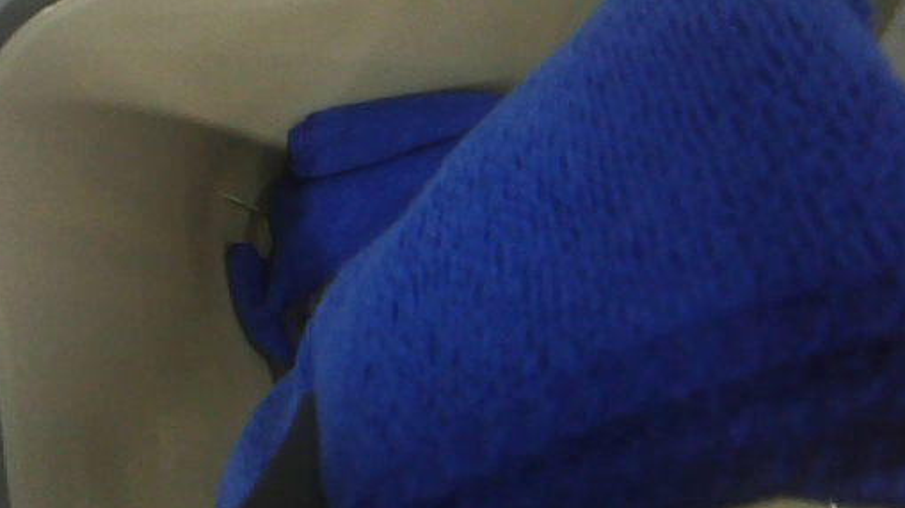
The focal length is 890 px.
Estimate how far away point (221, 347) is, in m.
0.420
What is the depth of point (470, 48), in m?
0.404
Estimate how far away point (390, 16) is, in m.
0.367
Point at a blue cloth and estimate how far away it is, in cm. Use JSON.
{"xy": [363, 158], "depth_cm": 42.3}
